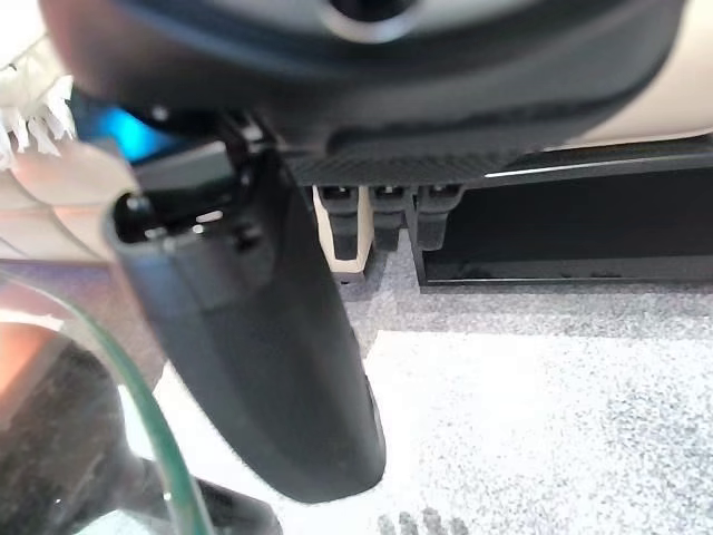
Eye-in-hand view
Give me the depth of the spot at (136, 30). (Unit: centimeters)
around 4.1 centimeters
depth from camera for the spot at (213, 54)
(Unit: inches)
around 1.7 inches
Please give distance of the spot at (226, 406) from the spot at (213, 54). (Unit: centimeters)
around 5.6 centimeters
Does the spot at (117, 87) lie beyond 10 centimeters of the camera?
no
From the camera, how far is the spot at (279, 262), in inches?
around 2.2 inches
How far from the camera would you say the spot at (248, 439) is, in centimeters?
around 6.8 centimeters
